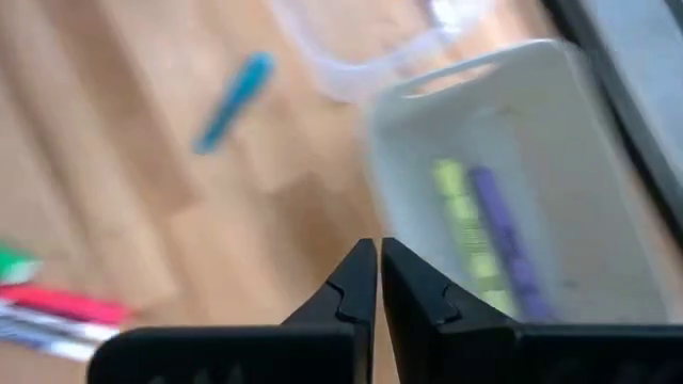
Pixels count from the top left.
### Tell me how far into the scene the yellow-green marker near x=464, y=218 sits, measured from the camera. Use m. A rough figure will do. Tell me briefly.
It's about 0.26m away.

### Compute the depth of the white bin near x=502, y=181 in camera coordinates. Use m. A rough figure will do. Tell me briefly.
Estimated at 0.27m.

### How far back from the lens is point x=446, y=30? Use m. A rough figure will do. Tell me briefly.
Roughly 0.28m from the viewpoint.

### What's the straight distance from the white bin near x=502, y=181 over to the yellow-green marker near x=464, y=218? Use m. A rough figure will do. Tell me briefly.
That's roughly 0.04m.

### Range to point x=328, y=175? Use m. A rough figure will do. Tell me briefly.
Maybe 0.26m.

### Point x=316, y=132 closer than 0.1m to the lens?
no

